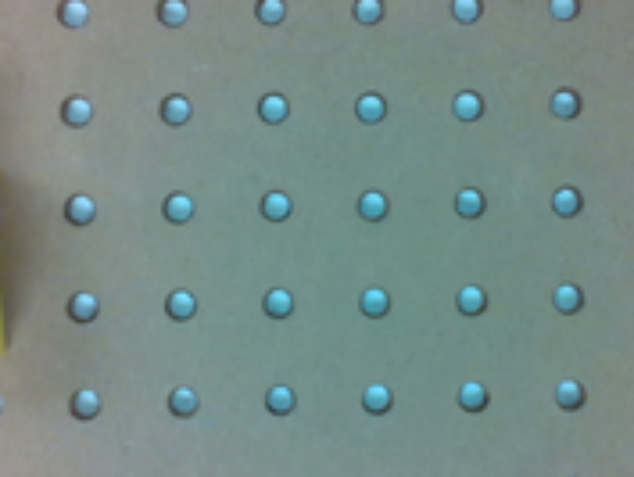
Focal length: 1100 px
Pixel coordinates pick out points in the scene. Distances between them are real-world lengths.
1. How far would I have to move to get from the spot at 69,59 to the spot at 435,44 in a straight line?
~0.091 meters.
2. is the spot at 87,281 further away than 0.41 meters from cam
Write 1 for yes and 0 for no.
0
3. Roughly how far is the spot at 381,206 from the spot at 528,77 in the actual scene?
~0.049 meters.
